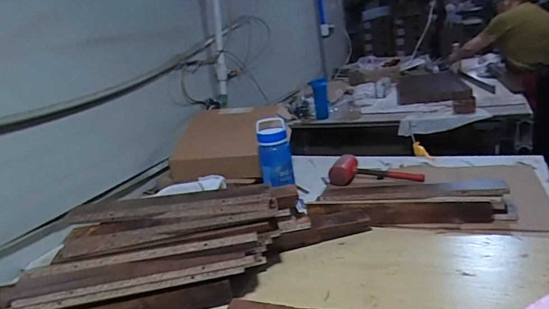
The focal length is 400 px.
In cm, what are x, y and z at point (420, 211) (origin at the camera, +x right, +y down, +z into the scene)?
(38.3, 15.1, 104.4)

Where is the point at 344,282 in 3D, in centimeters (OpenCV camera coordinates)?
(15.4, 28.0, 87.0)

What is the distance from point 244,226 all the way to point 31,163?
2.822 feet

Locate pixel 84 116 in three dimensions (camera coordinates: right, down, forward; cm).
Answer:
(-69.2, -14.0, 145.1)

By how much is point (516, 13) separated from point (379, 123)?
94.0 cm

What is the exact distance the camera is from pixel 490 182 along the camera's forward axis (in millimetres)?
1043

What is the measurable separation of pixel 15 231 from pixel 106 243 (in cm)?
58.2

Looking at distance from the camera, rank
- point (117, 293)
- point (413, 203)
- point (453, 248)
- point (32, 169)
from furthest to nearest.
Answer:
point (32, 169) → point (413, 203) → point (453, 248) → point (117, 293)

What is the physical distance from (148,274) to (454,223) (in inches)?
29.60

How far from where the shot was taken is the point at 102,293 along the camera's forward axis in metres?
0.80

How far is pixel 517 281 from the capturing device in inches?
30.55

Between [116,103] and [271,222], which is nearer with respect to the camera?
[271,222]

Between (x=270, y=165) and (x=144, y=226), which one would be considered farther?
(x=270, y=165)

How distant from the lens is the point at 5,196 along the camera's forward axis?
4.031 ft

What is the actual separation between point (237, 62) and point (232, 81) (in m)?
0.15

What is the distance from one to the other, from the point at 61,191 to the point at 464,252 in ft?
4.21

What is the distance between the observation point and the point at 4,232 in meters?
1.23

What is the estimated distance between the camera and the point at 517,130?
78.73 inches

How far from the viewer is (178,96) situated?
6.338ft

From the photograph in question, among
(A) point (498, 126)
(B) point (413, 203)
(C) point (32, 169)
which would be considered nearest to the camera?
(B) point (413, 203)

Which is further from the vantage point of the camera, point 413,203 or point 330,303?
point 413,203

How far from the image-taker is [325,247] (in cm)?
102.9

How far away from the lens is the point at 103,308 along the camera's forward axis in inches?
32.60
